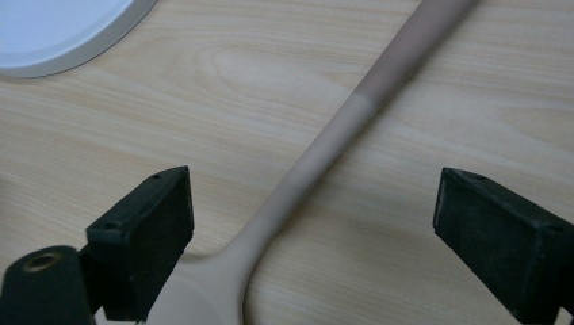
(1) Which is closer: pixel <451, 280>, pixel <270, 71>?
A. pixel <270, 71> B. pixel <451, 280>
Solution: B
